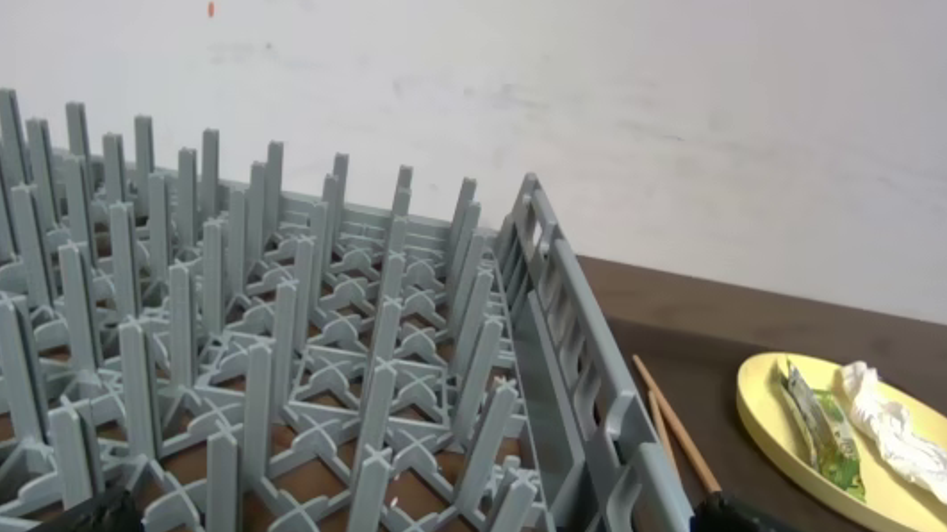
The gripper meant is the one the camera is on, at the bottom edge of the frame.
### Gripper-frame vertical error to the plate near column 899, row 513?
Shift 195 mm down.

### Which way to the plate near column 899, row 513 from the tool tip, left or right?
Easy: right.

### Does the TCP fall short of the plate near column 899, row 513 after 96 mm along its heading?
Yes.

